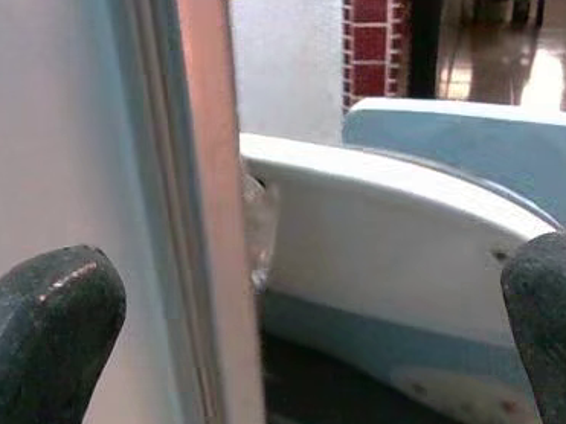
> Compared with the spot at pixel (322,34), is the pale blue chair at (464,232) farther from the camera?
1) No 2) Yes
1) No
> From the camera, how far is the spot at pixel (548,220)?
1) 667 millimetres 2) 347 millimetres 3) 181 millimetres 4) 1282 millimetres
2) 347 millimetres
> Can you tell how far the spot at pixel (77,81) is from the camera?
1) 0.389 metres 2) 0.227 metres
2) 0.227 metres
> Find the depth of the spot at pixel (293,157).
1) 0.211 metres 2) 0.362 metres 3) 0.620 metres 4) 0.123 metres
2) 0.362 metres
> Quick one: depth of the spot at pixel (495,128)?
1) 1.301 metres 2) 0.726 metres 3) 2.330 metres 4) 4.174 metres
2) 0.726 metres
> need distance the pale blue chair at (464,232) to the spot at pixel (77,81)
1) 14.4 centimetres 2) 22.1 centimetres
2) 22.1 centimetres
